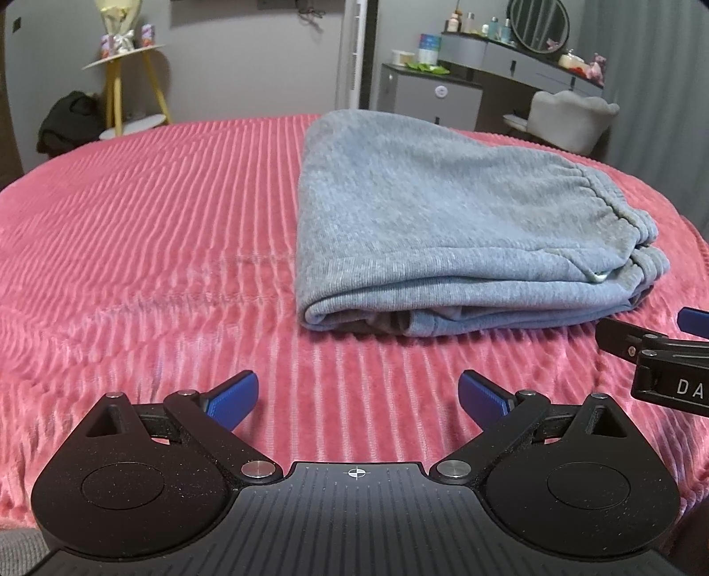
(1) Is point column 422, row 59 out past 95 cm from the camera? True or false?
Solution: true
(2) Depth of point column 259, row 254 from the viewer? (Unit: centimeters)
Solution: Estimated at 22.3 cm.
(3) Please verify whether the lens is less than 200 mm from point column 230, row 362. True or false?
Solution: true
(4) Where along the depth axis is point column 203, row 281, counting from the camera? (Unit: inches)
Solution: Point column 203, row 281 sits about 8.0 in away.
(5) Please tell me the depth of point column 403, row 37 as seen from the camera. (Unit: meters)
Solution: Depth: 1.267 m.
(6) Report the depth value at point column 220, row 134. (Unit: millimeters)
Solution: That's 413 mm.
